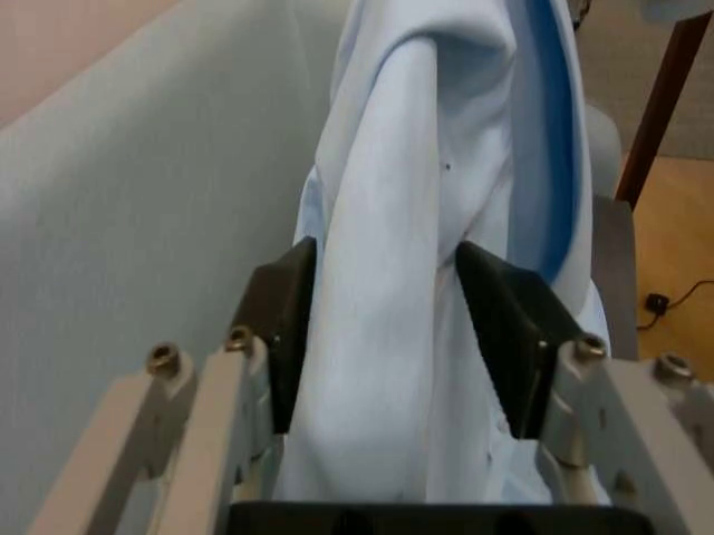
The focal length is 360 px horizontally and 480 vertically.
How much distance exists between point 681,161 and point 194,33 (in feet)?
5.348

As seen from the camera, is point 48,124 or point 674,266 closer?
point 48,124

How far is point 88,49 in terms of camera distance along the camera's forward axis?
0.489 metres

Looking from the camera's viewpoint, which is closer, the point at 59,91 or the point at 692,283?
the point at 59,91

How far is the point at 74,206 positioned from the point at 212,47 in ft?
0.901

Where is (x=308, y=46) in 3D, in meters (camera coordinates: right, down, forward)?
(-0.089, -0.321, 0.695)

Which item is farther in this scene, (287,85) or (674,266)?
(674,266)

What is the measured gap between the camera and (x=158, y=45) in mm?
519

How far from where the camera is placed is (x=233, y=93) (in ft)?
1.975

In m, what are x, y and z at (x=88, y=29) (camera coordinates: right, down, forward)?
(-0.362, -0.244, 0.488)

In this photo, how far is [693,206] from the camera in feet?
3.914

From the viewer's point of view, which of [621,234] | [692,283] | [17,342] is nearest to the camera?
[17,342]

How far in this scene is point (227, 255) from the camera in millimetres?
629

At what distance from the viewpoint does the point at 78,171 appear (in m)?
0.422

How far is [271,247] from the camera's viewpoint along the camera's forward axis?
2.364 feet

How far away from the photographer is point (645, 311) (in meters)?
1.030

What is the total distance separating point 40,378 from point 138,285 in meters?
0.130

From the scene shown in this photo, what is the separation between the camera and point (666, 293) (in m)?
1.044

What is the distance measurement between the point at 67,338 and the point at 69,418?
0.075 metres

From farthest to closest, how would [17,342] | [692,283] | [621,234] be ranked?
[692,283]
[621,234]
[17,342]

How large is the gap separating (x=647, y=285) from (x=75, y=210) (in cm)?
136.5

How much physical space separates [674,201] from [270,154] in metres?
1.350

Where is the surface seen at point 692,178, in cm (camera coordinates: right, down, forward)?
(117.7, -23.5, 125.9)
